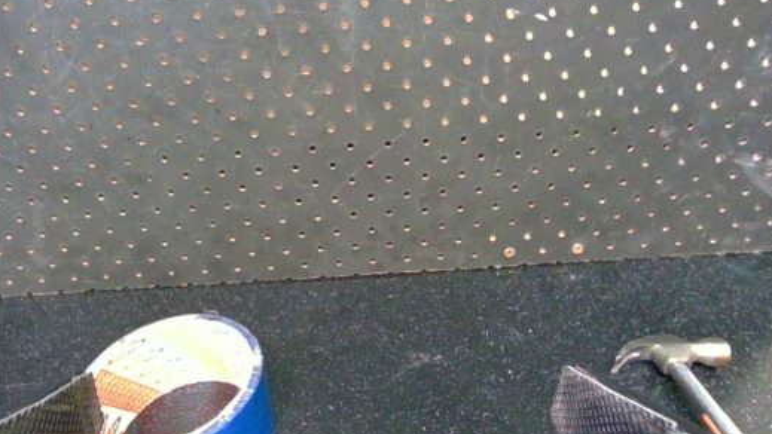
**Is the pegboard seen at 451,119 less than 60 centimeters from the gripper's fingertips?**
Yes.

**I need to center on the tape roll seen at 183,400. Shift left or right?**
Left.

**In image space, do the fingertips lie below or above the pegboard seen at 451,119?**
Below.

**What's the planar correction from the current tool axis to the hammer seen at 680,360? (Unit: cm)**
18.9 centimeters right; 11.5 centimeters down.

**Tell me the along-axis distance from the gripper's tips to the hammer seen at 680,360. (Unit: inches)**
About 5.0 inches.

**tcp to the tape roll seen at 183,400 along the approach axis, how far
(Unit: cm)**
About 12.3 centimeters.

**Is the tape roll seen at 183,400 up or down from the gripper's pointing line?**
Down.

